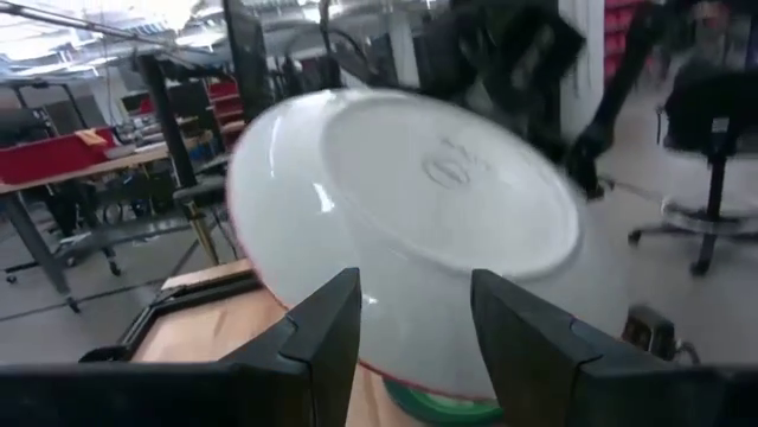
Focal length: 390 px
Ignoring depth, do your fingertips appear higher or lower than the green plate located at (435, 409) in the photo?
Higher
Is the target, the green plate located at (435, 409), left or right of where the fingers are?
Right
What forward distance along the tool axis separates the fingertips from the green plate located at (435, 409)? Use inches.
8.9 inches
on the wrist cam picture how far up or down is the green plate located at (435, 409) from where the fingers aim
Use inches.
11.3 inches down
